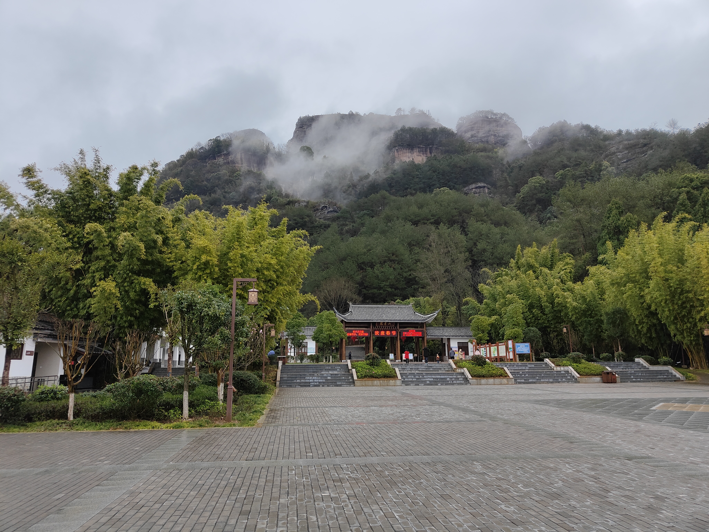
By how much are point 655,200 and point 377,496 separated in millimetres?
43830

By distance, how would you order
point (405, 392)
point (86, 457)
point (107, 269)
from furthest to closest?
point (405, 392), point (107, 269), point (86, 457)

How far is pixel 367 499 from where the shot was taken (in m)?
4.16

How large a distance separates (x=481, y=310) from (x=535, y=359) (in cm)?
655

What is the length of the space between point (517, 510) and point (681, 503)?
153 centimetres

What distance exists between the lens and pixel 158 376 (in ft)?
64.5

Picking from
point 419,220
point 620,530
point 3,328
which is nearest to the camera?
point 620,530

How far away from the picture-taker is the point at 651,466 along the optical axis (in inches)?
208

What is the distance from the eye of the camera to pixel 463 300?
44156 mm

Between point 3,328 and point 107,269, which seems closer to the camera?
point 3,328

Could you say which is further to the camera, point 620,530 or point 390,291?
point 390,291

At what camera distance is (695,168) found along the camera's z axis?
1671 inches

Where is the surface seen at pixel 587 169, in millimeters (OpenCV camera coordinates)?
(33421, -13817, 62594)

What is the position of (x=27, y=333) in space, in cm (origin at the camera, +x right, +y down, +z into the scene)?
(-724, 149, 969)

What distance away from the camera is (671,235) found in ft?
65.9

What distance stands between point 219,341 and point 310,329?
1277 inches

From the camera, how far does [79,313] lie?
13.1m

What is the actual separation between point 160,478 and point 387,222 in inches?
2302

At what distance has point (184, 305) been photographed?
9.18 m

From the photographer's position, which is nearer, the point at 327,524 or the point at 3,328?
the point at 327,524

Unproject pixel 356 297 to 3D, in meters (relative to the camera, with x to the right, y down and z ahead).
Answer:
(0.19, 3.58, 49.22)

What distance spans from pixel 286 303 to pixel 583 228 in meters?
34.1

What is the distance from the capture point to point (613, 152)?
65.0 m
